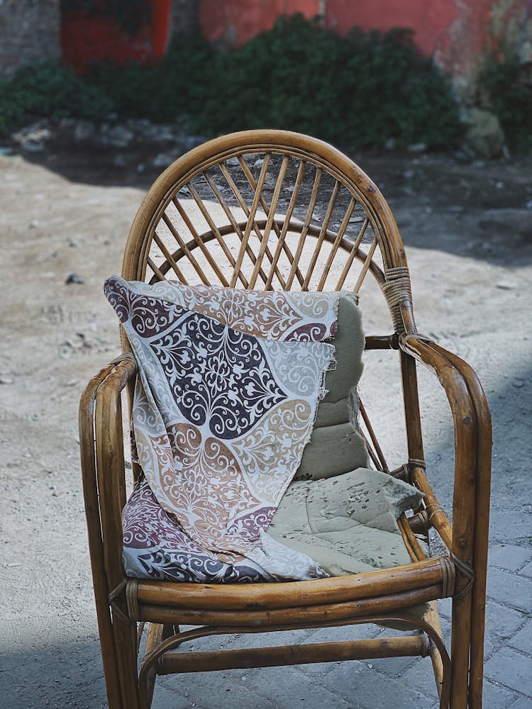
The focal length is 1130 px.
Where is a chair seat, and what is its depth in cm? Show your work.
Position in the image: (299, 525)
Edges: (125, 566), (420, 540)
Apparent size = √((420 − 125)² + (566 − 540)²) = 296 px
Actual size ≈ 47.5 cm
Depth = focal length × actual size / apparent size = 1130 × 47.5 / 296 = 181.3 cm
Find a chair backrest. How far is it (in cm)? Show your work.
Position in the image: (272, 227)
Edges: (147, 193), (406, 266)
Apparent size = √((406 − 147)² + (266 − 193)²) = 269 px
Actual size ≈ 52.0 cm
Depth = focal length × actual size / apparent size = 1130 × 52.0 / 269 = 218.4 cm
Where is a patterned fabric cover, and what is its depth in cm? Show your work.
Position in the image: (220, 423)
Edges: (207, 578), (230, 289)
Apparent size = √((230 − 207)² + (578 − 289)²) = 290 px
Actual size ≈ 51.9 cm
Depth = focal length × actual size / apparent size = 1130 × 51.9 / 290 = 202.2 cm
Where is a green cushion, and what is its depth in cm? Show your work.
Position in the image: (338, 405)
Edges: (328, 476), (354, 294)
Apparent size = √((354 − 328)² + (476 − 294)²) = 184 px
Actual size ≈ 33.3 cm
Depth = focal length × actual size / apparent size = 1130 × 33.3 / 184 = 204.5 cm
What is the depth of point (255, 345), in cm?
206.4
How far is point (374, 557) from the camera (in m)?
1.769
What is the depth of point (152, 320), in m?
2.019
